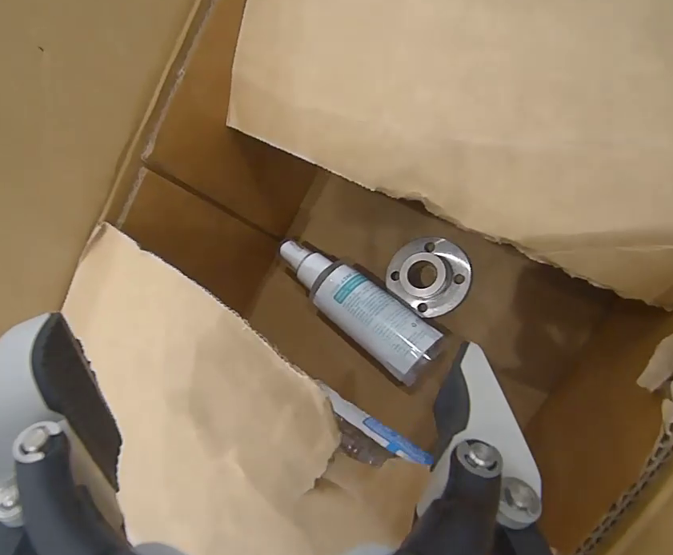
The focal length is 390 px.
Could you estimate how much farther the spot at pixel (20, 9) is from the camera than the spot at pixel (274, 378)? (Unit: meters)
0.024
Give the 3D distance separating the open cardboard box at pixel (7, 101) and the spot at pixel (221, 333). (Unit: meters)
0.157
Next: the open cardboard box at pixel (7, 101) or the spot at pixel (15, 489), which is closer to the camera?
spot at pixel (15, 489)
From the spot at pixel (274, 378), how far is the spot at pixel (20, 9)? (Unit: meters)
0.204
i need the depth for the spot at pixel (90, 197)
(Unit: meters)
0.196
